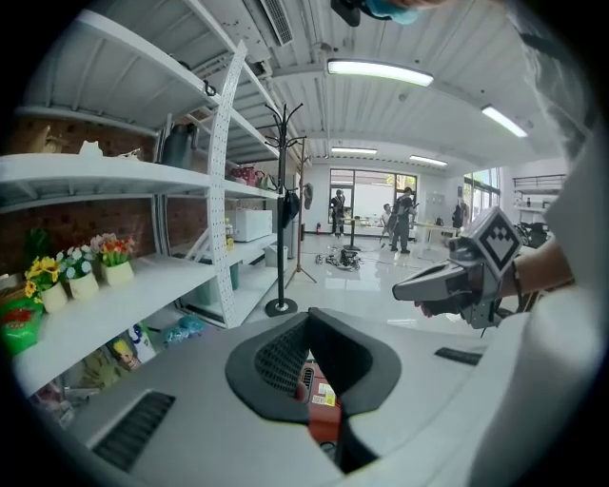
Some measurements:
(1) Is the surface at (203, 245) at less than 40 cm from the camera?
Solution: No.
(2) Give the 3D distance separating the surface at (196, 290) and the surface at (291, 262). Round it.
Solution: Roughly 161 cm.
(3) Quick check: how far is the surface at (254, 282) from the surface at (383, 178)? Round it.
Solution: Roughly 521 cm.
